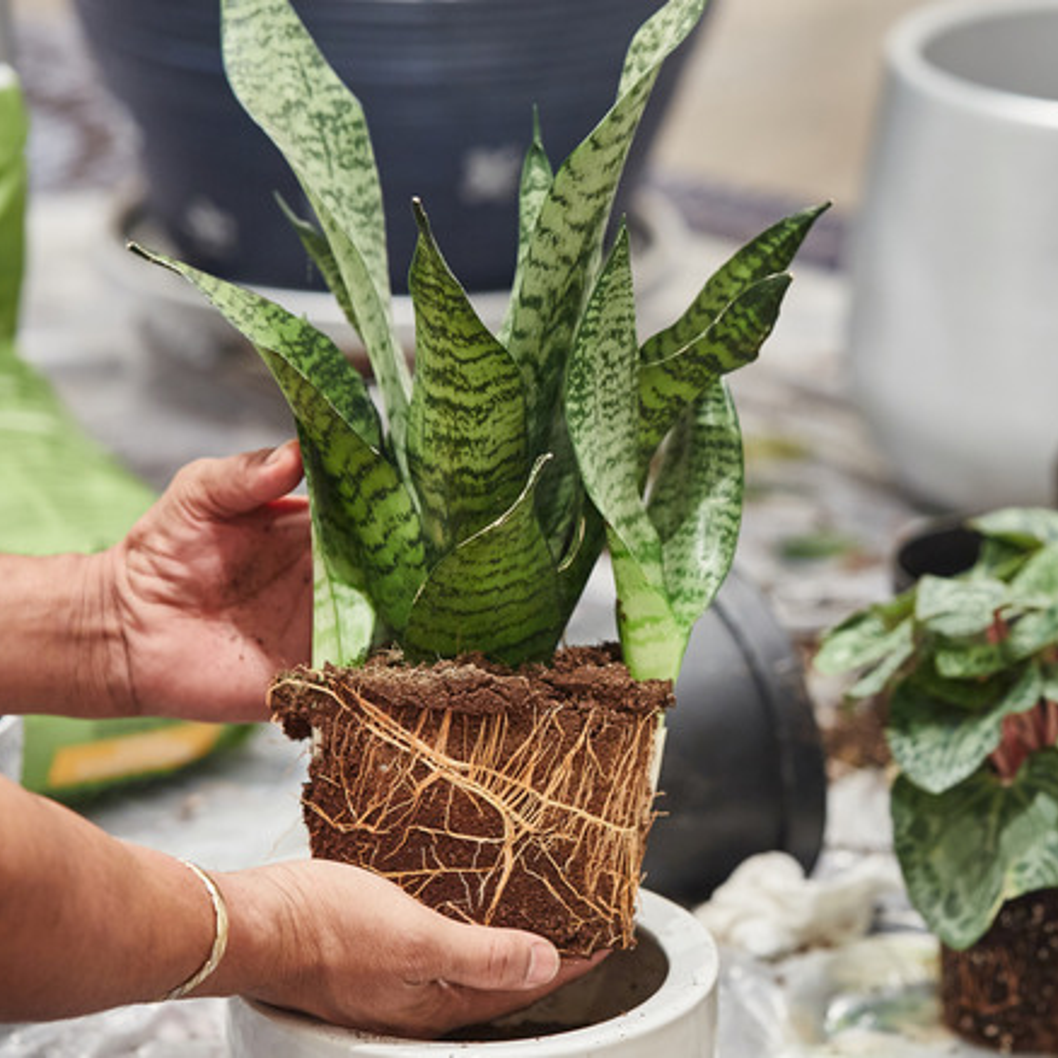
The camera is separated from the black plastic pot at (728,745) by fifty-four inches.
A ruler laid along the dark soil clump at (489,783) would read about five inches.
